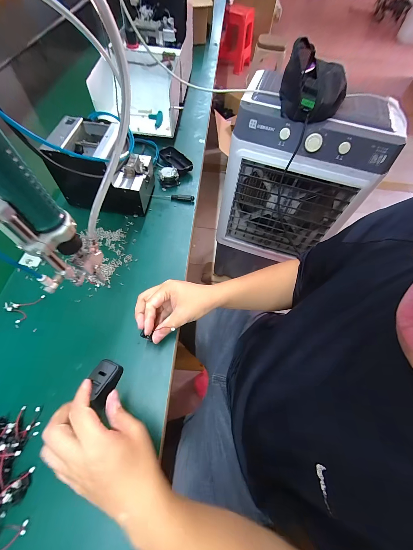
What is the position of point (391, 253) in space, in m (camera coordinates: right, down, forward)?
(0.205, -0.023, 0.248)

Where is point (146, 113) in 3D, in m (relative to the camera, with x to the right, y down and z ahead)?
(-0.188, -0.509, 0.705)

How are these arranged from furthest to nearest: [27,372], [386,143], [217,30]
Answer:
[217,30] > [386,143] > [27,372]

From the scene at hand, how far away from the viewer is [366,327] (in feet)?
0.778

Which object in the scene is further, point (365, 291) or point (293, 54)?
point (293, 54)

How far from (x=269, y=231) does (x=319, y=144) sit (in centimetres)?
34.8

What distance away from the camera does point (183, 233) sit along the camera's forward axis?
0.538 metres

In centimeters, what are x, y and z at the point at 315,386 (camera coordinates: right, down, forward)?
(13.7, 14.0, 28.2)

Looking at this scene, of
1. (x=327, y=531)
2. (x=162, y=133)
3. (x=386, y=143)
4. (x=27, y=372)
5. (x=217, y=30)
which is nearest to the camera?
(x=327, y=531)

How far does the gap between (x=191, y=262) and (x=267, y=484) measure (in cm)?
108.0

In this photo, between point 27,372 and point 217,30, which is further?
point 217,30

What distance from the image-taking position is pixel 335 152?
553 millimetres

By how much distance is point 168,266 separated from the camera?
0.495 meters

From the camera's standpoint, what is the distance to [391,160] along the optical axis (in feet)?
1.755

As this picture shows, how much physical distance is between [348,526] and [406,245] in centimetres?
28.0

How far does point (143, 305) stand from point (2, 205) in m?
0.237

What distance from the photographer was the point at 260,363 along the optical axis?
0.389 metres

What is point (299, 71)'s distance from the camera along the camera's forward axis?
21.46 inches

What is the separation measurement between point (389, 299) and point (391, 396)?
9.1cm

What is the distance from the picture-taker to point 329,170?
587 millimetres

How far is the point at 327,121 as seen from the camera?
550 mm

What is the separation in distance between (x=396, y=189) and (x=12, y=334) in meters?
2.219

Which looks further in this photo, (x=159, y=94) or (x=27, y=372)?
(x=159, y=94)
